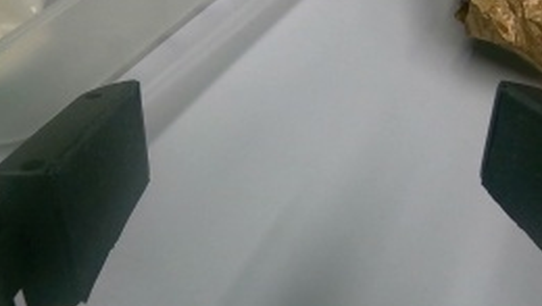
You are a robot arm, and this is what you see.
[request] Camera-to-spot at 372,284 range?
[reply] Around 144 millimeters.
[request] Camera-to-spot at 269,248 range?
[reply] Around 148 millimeters.
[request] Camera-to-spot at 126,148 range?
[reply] Around 87 millimeters.
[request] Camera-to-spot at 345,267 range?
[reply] Around 146 millimeters.
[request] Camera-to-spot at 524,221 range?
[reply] Around 90 millimeters.
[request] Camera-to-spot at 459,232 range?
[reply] Around 156 millimeters.
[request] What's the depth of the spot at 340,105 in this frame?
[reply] Around 182 millimeters.
